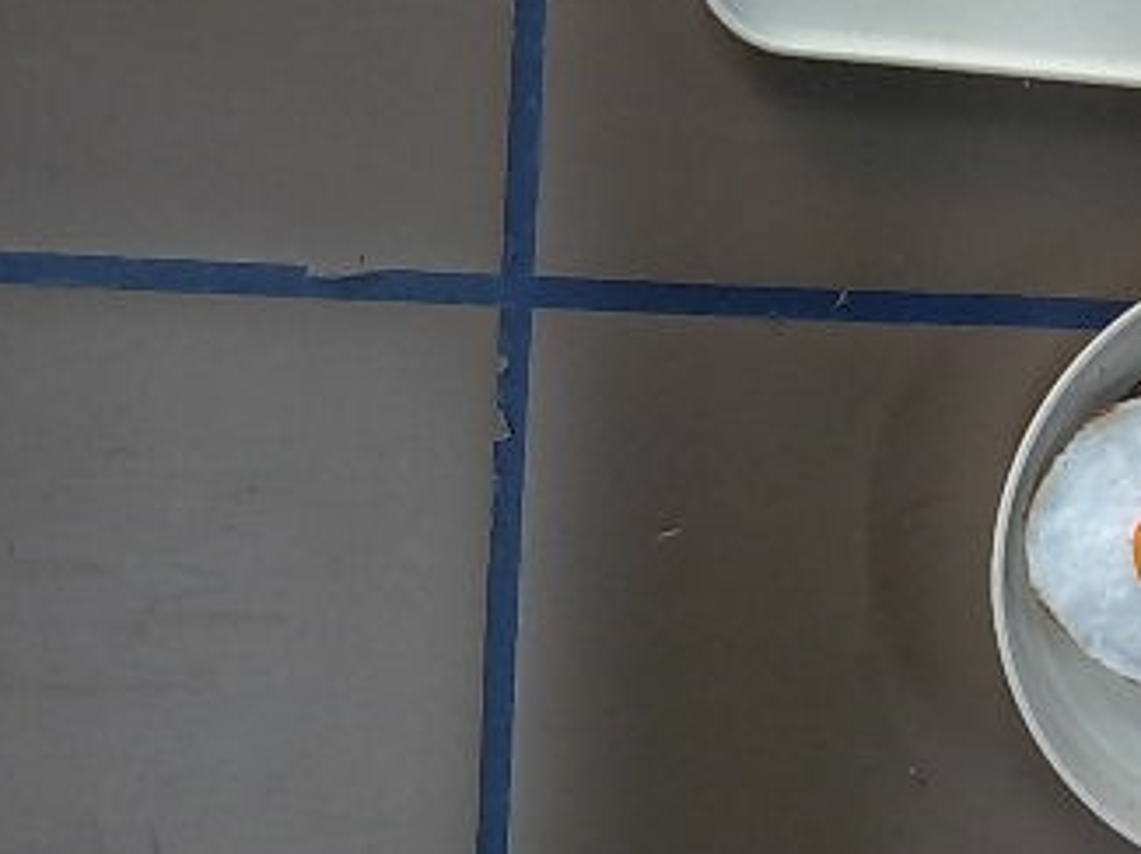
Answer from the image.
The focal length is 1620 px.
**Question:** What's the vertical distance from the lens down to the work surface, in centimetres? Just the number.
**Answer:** 50.4

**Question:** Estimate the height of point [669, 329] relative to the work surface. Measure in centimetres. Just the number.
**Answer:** 0.0

